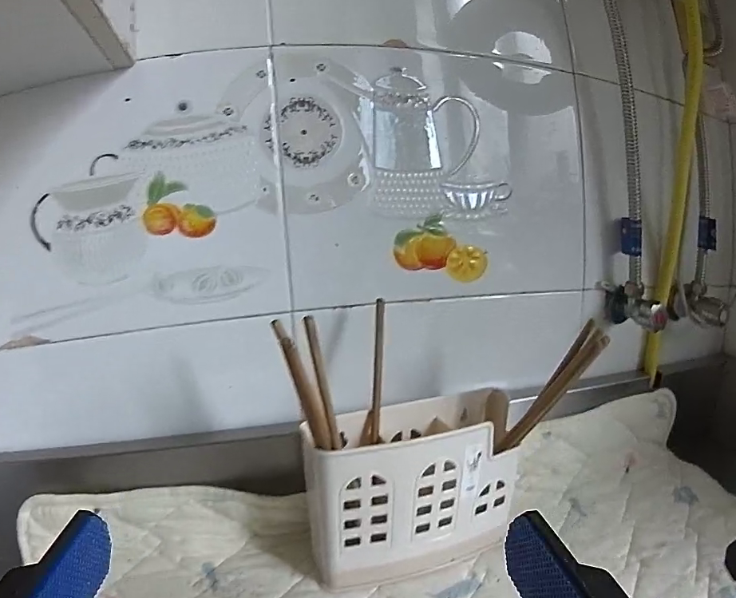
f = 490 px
[request] Which is at less depth: the surface at (575, 578) or the surface at (367, 71)?
[reply] surface at (575, 578)
[request] The surface at (527, 115) is how far from the camera? Give it in centimetres.
[reply] 48.2
[request] For this image, is the surface at (475, 173) less than 26 centimetres away from the camera? Reply YES or NO.
[reply] NO
[request] 92 centimetres — is the surface at (713, 425) closer than that to the camera? Reply YES or NO.
[reply] YES
[request] Depth of the surface at (257, 217) from the viewer? Give it in centimetres.
[reply] 42.7
[request] If I'm looking through this camera, how far away is the surface at (231, 589)? Give it in centimetres.
[reply] 36.3
